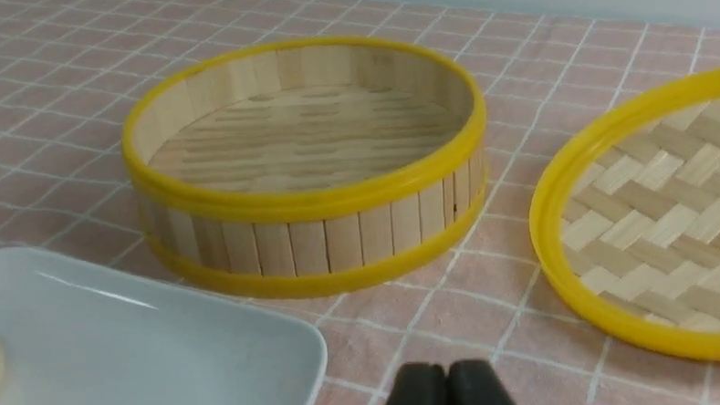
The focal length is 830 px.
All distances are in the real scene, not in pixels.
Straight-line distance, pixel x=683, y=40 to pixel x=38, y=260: 575 mm.
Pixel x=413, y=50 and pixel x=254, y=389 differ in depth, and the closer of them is pixel x=254, y=389.
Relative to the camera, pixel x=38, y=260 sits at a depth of 479 mm.
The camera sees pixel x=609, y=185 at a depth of 515 mm.
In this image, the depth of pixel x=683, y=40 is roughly 744 mm.
